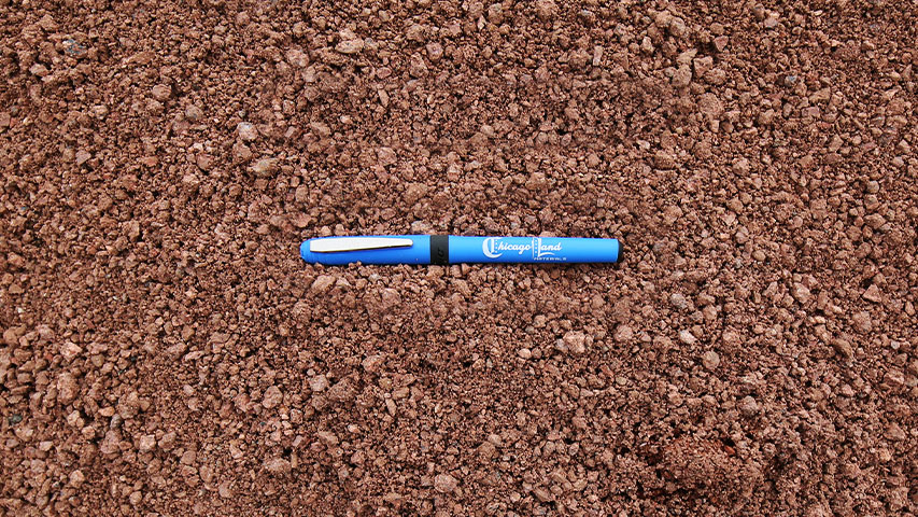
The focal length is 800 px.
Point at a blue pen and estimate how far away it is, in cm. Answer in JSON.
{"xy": [459, 250], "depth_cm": 34.8}
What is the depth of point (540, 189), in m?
0.356
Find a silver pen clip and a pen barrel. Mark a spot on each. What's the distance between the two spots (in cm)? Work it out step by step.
Silver pen clip: pixel (356, 243), depth: about 34.6 cm
Pen barrel: pixel (533, 251), depth: about 34.7 cm
Offset in the image plane: about 7.7 cm
Depth offset = 34.7 - 34.6 = 0.1 cm
Distance = sqrt(offset in the image plane^2 + depth offset^2) = sqrt(7.7^2 + 0.1^2) = 7.7 cm
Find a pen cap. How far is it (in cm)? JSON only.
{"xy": [367, 250], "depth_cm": 34.8}
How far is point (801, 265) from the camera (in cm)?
35.4
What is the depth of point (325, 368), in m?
0.347
